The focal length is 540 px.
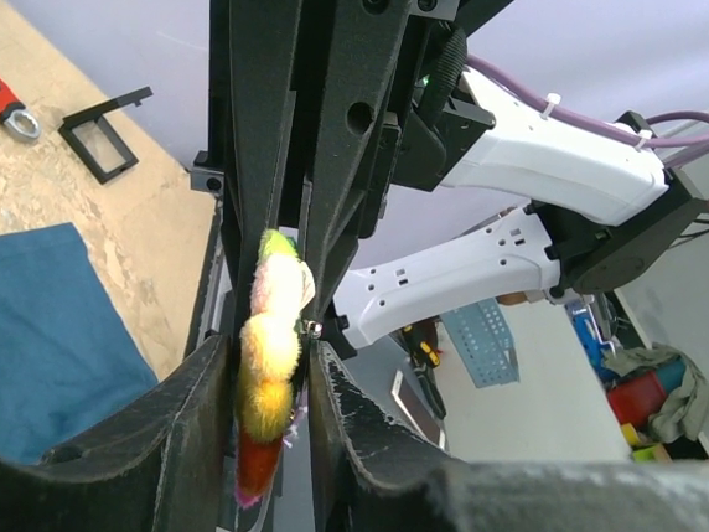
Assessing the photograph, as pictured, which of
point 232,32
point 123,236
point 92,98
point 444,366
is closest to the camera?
point 232,32

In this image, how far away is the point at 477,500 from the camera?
0.03m

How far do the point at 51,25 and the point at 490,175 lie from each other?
54.8cm

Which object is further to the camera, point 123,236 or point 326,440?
point 123,236

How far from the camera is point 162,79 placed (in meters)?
0.65

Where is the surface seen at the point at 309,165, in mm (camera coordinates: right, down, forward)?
(-15, -32, 168)

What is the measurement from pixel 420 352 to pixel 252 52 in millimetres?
965

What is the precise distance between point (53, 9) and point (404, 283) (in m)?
0.51

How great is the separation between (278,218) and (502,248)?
35.2 centimetres

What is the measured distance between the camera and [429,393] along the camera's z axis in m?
1.02

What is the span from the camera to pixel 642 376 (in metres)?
2.70

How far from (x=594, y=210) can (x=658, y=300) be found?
2940mm

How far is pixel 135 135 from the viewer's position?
620 millimetres

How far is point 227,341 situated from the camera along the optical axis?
0.14 metres

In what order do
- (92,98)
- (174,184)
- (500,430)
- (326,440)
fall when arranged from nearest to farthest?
(326,440), (92,98), (174,184), (500,430)

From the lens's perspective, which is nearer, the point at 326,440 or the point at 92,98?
the point at 326,440

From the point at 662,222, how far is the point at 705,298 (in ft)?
9.36

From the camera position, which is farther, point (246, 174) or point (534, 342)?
point (534, 342)

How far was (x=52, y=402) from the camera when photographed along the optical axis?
1.225 feet

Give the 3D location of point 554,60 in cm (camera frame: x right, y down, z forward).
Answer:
(23.8, -24.8, 66.7)

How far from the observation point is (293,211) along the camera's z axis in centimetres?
17.2

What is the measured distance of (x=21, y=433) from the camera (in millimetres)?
343

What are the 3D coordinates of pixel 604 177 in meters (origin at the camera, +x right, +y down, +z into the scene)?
(0.171, -0.061, 0.389)
